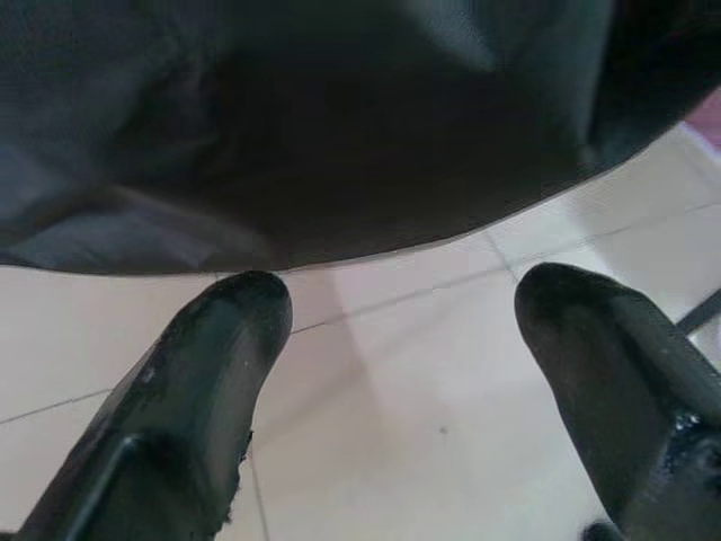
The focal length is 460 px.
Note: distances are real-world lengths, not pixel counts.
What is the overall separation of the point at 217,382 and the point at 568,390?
0.06m

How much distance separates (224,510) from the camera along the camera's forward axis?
70mm

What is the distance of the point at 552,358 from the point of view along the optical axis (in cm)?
8.6

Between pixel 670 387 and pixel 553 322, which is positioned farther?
pixel 553 322

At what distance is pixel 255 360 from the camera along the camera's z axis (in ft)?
0.27

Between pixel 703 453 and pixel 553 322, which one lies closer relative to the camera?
pixel 703 453

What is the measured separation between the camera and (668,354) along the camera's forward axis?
63 millimetres

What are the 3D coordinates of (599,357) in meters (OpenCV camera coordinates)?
(0.036, 0.014, 0.070)

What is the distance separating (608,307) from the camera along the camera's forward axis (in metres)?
0.07

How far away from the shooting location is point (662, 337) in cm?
6.5

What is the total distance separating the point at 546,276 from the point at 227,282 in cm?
6.5

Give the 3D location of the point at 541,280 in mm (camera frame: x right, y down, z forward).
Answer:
(37, 2, 96)

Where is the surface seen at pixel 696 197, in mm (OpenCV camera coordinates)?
(639, -137, 877)

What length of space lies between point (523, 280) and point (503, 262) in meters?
0.73

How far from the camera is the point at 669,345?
0.210 ft

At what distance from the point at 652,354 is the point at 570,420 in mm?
24

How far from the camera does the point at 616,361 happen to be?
6.6 cm

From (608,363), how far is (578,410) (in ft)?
0.05

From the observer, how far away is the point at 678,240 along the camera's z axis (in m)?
0.85

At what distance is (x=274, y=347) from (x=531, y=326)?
53 mm
